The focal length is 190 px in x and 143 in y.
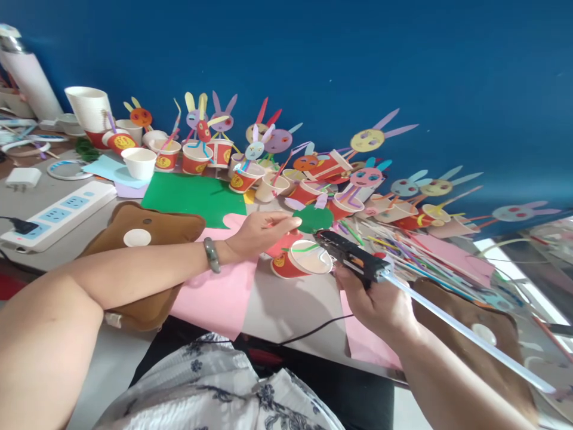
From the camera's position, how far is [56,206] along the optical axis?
21.3cm

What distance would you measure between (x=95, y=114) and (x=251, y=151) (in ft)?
1.164

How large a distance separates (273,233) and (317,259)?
116mm

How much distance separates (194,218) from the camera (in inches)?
11.79

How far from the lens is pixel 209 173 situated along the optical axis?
499mm

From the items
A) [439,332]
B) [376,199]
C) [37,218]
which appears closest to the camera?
[37,218]

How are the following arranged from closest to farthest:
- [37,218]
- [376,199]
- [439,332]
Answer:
[37,218] → [439,332] → [376,199]

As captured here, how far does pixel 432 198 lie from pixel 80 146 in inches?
34.64

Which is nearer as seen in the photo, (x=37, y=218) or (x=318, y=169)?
(x=37, y=218)

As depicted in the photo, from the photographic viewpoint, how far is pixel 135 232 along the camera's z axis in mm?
222

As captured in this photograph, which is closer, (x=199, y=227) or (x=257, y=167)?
(x=199, y=227)

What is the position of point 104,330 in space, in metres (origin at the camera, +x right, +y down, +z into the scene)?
(-0.672, 0.596, 0.544)

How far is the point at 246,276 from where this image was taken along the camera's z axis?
0.333 meters

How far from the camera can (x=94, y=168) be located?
1.046 feet

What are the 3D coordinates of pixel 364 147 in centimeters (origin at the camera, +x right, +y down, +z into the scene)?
(15.1, -18.8, 48.0)

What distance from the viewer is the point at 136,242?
0.731 ft

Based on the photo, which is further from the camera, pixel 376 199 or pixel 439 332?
pixel 376 199

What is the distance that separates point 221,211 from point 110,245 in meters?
0.235

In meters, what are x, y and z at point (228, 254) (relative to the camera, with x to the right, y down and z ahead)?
(-0.075, 0.071, 0.244)

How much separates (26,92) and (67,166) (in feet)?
0.830

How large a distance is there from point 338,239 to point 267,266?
176 mm

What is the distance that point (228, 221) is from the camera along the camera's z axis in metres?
0.396

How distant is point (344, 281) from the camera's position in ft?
0.858
